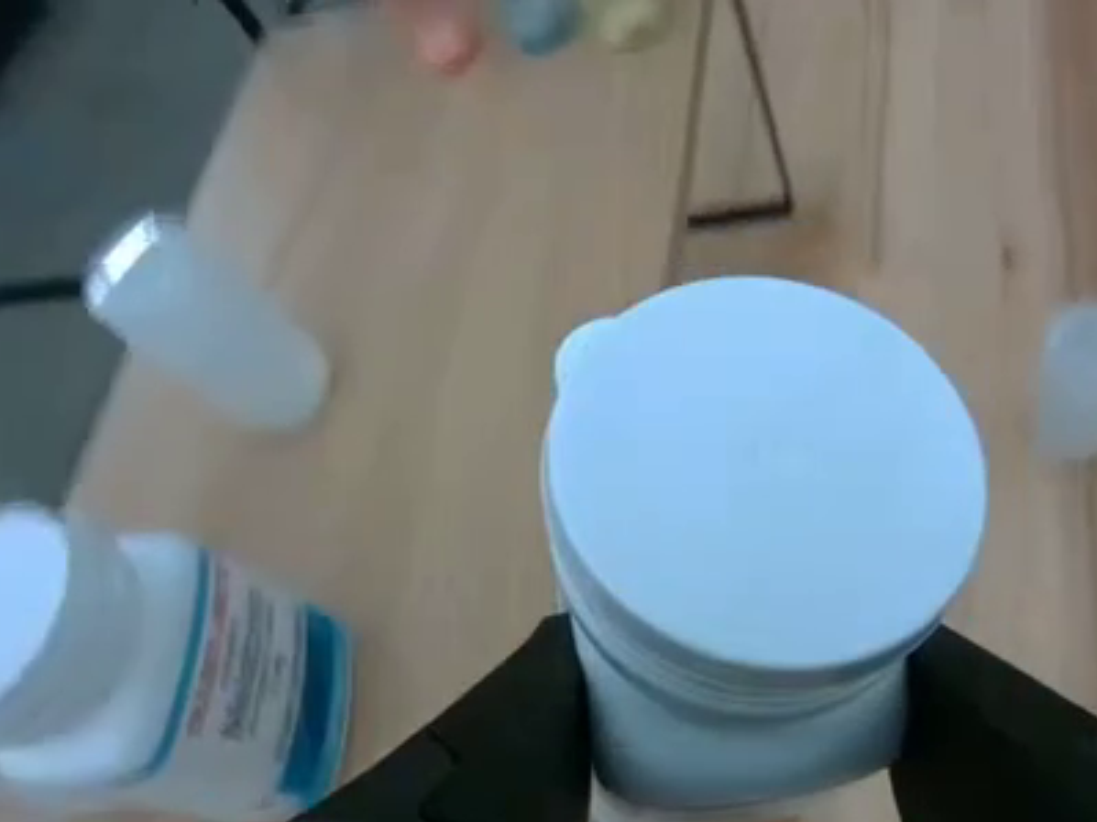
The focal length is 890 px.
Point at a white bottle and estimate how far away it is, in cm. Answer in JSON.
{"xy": [97, 650], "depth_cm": 15.0}
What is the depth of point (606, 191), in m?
0.266
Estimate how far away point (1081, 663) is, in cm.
30.4
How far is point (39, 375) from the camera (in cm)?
181.4
